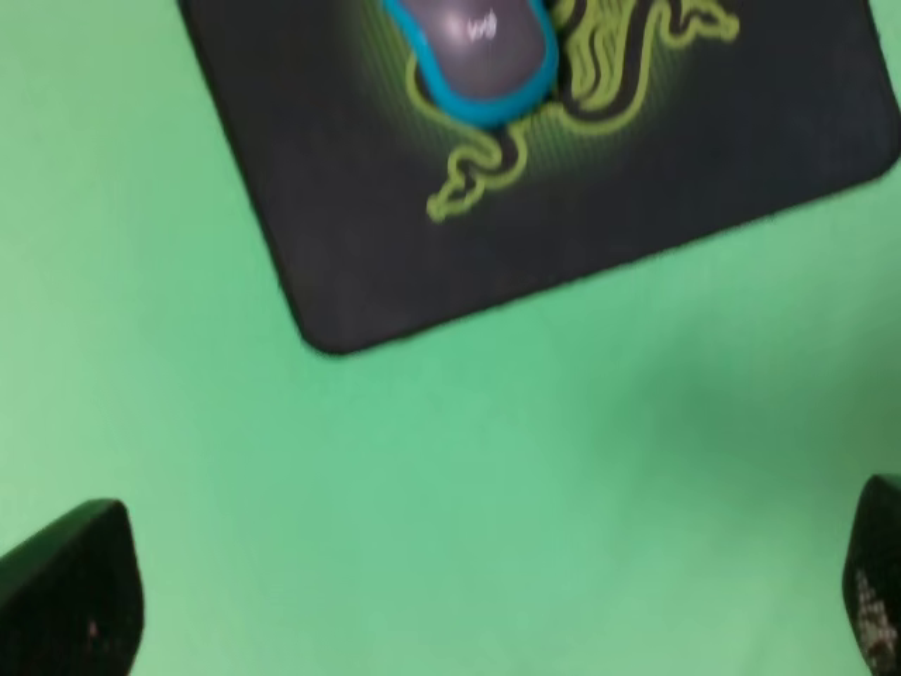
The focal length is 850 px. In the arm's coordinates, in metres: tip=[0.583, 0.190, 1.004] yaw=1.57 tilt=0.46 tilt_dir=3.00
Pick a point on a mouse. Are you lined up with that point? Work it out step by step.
Mouse: pixel (486, 52)
Spot straight below the gripper: (424, 437)
Error right in the image ~ 0.023 m
Error up in the image ~ 0.151 m
Image right, in the arm's axes = (cos(yaw), sin(yaw)) = (cos(1.57), sin(1.57)) = (0.001, 1.000)
Image up, in the arm's axes = (-sin(yaw), cos(yaw)) = (-1.000, 0.001)
Move = error right * image right + error up * image up = 0.023 * (0.001, 1.000) + 0.151 * (-1.000, 0.001) = (-0.151, 0.023) m
New position = tip + move = (0.583, 0.190) + (-0.151, 0.023) = (0.432, 0.213) m
Distance to move = sqrt((-0.151)**2 + 0.023**2) = 0.153 m
Lined up (within 0.02 m)? 0.153 >= 0.02, so no
